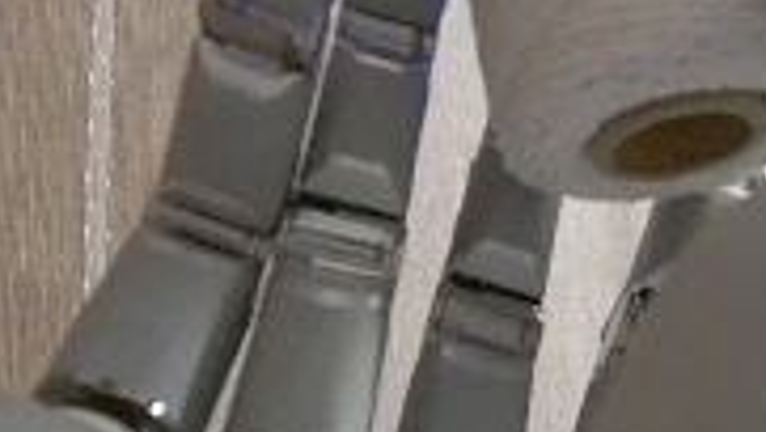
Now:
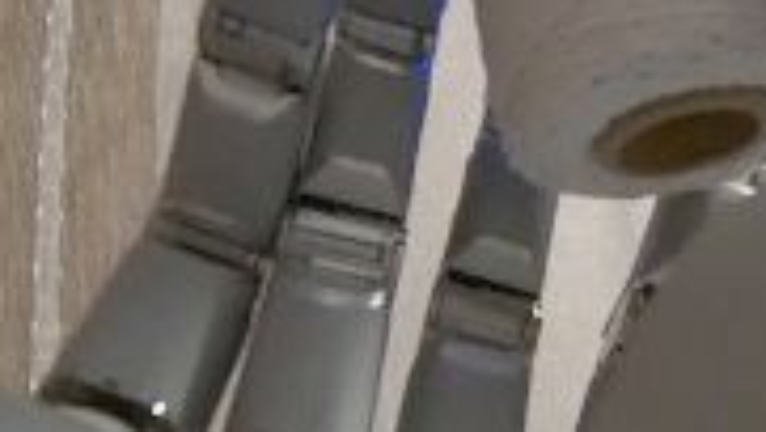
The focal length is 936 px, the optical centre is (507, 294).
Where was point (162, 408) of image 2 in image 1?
on the gripper
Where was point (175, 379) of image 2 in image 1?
on the gripper
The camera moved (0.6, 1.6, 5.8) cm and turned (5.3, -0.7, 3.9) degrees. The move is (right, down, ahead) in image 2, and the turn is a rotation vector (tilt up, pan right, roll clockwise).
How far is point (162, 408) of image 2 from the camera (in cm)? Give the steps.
In image 1: it moves with the camera, so can't triangulate
Depth by eye ≈ 9.2 cm
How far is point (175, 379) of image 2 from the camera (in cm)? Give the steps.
In image 1: it moves with the camera, so can't triangulate
Depth by eye ≈ 9.5 cm
